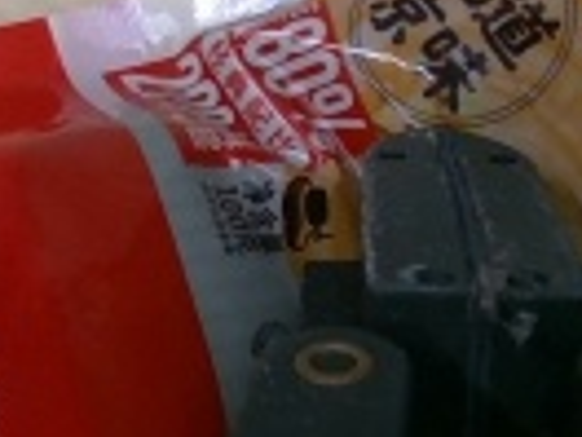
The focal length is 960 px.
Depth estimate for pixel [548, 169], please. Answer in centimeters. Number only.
9.3
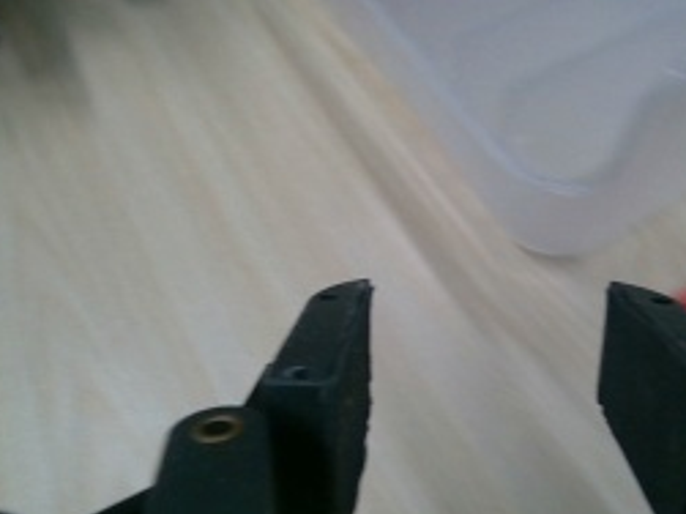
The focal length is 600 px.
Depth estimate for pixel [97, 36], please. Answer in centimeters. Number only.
30.2
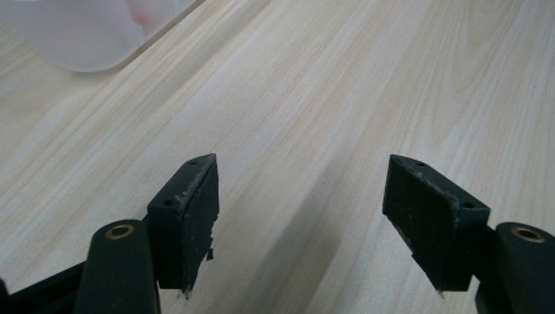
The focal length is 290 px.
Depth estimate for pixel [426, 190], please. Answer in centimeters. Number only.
7.6
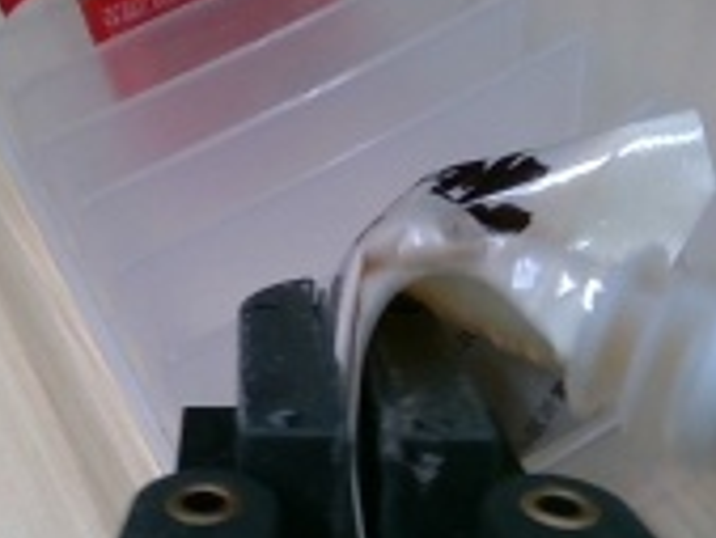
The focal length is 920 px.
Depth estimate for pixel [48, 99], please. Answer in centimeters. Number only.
24.0
